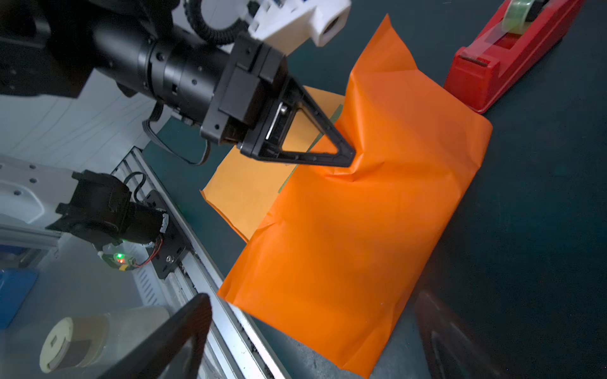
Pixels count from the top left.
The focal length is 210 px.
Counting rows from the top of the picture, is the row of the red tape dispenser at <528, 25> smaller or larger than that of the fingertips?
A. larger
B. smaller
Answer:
B
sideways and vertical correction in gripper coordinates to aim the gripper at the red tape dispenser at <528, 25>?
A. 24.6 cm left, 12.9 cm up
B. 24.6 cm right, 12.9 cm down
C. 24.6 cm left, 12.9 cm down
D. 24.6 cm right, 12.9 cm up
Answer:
D
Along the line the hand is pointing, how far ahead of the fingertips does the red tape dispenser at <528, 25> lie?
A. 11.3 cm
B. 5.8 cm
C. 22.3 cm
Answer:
C
